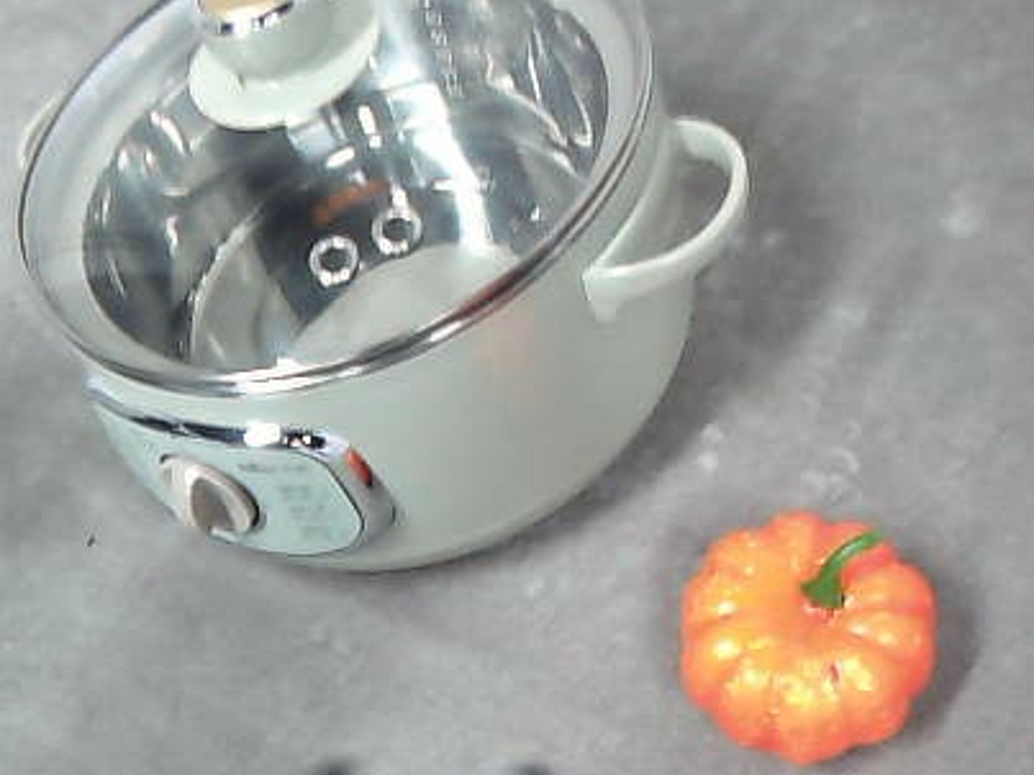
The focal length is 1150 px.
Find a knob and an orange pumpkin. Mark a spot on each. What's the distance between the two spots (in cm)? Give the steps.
Knob: pixel (209, 501), depth: about 40.9 cm
Orange pumpkin: pixel (806, 658), depth: about 36.1 cm
Gap in the image plane: about 20.3 cm
Depth gap = 40.9 - 36.1 = 4.8 cm
Straight-line distance = sqrt(gap in the image plane^2 + depth gap^2) = sqrt(20.3^2 + 4.8^2) = 20.9 cm
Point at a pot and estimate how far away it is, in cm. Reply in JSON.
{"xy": [363, 247], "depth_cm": 53.5}
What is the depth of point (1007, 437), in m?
0.43
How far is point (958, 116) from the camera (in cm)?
51.5
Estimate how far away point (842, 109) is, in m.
0.54
